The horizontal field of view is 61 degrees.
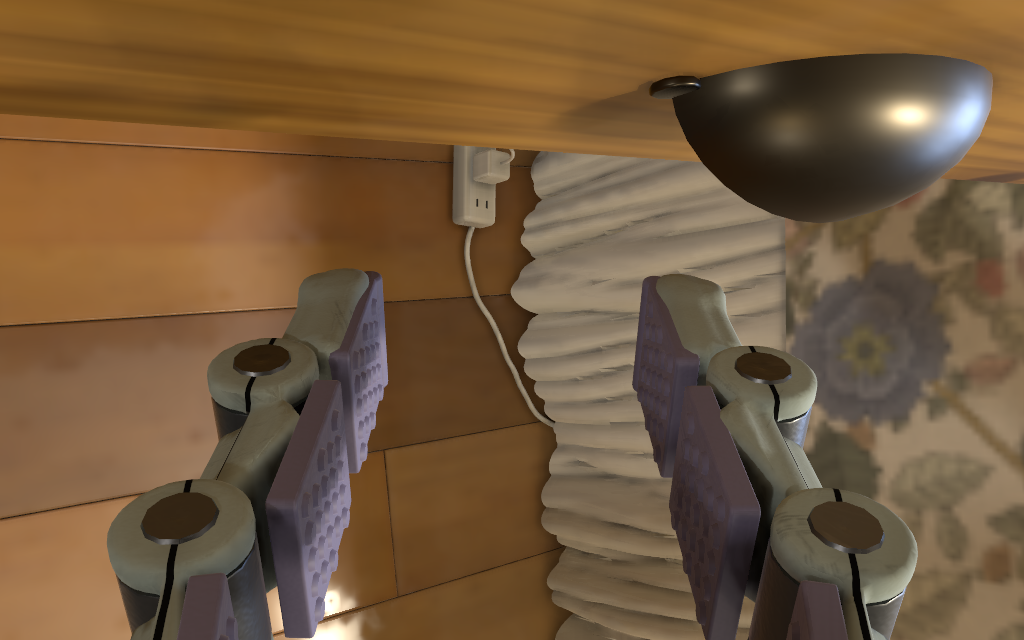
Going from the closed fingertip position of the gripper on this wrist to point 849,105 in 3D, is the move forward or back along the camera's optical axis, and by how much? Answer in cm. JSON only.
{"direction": "forward", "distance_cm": 2.6}

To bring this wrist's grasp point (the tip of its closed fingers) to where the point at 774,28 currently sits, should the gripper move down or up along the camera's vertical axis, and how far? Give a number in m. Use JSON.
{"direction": "up", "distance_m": 0.058}

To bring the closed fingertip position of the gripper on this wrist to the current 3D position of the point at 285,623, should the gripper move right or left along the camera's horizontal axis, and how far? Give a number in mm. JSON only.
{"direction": "left", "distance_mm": 27}

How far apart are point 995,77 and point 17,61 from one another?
0.189 metres

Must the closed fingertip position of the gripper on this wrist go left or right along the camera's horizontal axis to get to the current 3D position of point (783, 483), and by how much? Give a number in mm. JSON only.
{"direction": "right", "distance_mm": 32}

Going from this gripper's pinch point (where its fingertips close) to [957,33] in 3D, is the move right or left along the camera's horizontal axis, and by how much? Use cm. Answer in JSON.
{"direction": "right", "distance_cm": 7.9}

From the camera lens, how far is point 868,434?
673mm

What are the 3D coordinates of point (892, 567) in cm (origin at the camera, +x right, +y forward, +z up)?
(3.9, 8.9, -2.5)

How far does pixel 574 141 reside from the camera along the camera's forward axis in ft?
0.706

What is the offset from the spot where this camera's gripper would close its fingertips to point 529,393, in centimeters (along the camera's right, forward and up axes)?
(1.9, 81.3, -7.0)

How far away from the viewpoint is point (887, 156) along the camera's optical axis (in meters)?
0.175

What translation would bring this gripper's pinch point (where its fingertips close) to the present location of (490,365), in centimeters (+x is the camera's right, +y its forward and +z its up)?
(-2.3, 78.3, -3.8)

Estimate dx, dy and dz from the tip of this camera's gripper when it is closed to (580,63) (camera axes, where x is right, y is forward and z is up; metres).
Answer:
(0.012, 0.012, 0.055)

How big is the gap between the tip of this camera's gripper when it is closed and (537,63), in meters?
0.055

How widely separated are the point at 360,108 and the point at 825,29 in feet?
0.276

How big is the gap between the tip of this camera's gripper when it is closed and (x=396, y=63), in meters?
0.055

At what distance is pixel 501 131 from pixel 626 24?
0.066 meters

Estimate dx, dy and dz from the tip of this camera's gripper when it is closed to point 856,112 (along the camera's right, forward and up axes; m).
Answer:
(0.065, 0.026, 0.049)

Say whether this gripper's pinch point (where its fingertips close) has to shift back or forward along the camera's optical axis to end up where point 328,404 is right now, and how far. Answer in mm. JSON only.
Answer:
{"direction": "back", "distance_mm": 25}

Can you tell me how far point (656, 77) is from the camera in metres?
0.166
